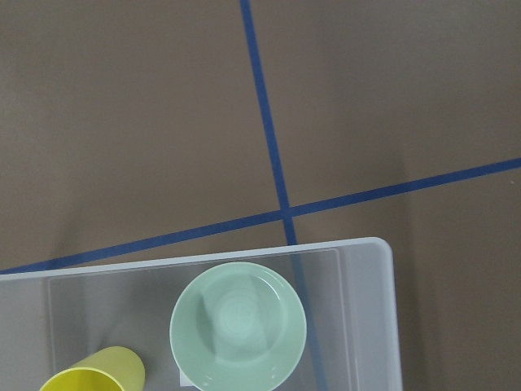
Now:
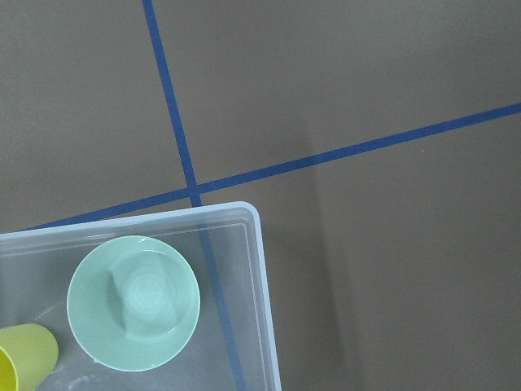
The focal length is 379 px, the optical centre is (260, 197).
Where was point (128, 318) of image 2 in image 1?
[217, 341]
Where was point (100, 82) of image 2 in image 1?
[192, 97]
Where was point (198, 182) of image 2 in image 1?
[291, 205]
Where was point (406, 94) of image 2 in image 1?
[499, 124]
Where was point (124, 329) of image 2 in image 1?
[213, 353]
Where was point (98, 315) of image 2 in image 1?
[189, 338]
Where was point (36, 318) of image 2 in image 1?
[120, 339]
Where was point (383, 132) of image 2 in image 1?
[476, 162]
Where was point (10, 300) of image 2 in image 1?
[94, 320]
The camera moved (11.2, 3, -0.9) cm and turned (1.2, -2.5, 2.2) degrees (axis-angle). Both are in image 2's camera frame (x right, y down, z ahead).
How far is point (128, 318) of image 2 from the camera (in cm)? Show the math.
Match in image 1: (217, 341)
Lens distortion: small
Without the rotation = (217, 341) rotated by (-1.2, 2.5, -2.2) degrees = (239, 351)
Disparity in x = 239 − 128 = 111 px
Pixels from centre = 239 − 260 = -21 px
Depth = (focal length × move right − pixels from centre × move ahead) ÷ disparity = (379 × 11.2 − (-21) × (-0.9)) ÷ 111 = (4244.8 − 18.9) ÷ 111 = 4225.9 ÷ 111 = 38.1 cm
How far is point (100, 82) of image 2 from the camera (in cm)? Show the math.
Match in image 1: (192, 97)
Lens distortion: small
Without the rotation = (192, 97) rotated by (-1.2, 2.5, -2.2) degrees = (206, 108)
Disparity in x = 206 − 100 = 106 px
Pixels from centre = 206 − 260 = -54 px
Depth = (focal length × move right − pixels from centre × move ahead) ÷ disparity = (379 × 11.2 − (-54) × (-0.9)) ÷ 106 = (4244.8 − 48.6) ÷ 106 = 4196.2 ÷ 106 = 39.6 cm
